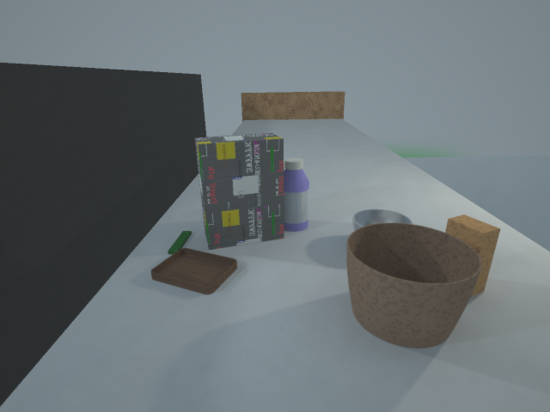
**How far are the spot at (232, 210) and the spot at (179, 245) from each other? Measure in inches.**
4 in.

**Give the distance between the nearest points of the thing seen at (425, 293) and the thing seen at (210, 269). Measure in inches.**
6 in.

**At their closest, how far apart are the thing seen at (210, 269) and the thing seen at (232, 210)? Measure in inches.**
1 in.

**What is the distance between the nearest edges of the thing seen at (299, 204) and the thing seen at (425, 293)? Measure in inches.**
7 in.

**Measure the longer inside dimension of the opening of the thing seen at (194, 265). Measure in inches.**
4 in.

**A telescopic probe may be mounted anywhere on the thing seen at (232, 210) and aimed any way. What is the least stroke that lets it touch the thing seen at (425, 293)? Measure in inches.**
6 in.

